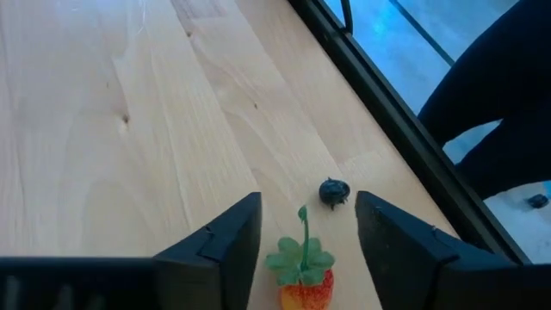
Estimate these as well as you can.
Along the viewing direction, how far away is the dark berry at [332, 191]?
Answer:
The estimated depth of the dark berry at [332, 191] from the camera is 13.9 cm.
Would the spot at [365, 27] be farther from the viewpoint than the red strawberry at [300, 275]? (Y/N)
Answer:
Y
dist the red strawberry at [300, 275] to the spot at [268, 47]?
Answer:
The Euclidean distance from the red strawberry at [300, 275] to the spot at [268, 47] measures 15.1 cm.
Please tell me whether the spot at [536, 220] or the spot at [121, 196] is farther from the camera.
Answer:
Of the two, the spot at [536, 220] and the spot at [121, 196], the farther is the spot at [536, 220].
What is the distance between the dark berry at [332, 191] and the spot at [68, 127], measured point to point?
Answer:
The actual distance between the dark berry at [332, 191] and the spot at [68, 127] is close to 13.2 cm.
